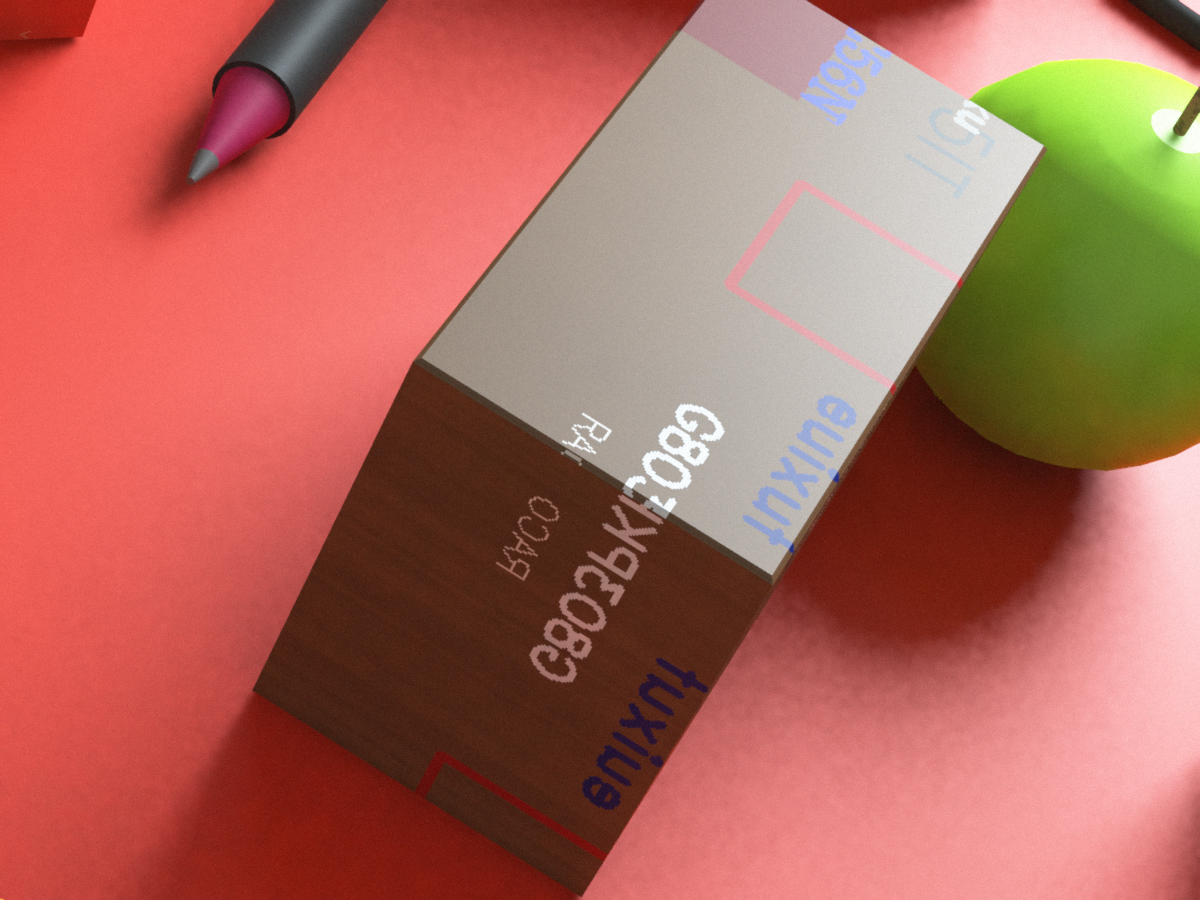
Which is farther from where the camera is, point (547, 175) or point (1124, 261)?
point (547, 175)

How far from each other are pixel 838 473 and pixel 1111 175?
0.117 metres

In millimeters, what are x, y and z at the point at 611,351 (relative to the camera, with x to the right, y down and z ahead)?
(2, -14, 594)

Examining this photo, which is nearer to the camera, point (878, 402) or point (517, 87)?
point (878, 402)

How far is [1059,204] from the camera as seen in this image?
688 millimetres

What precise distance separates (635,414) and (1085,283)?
12.6cm

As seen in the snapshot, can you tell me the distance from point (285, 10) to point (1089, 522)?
6.56 inches

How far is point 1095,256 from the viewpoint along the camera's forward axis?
2.248 ft

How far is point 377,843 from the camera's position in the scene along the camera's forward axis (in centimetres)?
62.1

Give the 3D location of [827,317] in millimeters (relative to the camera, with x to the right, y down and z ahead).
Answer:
(34, -20, 616)

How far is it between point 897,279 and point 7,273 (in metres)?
0.148

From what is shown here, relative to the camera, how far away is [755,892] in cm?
64.2

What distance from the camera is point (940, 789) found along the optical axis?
671mm

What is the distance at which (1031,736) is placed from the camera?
0.686 meters

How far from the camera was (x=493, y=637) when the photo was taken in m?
0.604

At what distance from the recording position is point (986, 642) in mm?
697

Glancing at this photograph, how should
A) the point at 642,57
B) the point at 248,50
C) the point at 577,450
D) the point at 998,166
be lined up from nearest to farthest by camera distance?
the point at 577,450 < the point at 998,166 < the point at 248,50 < the point at 642,57
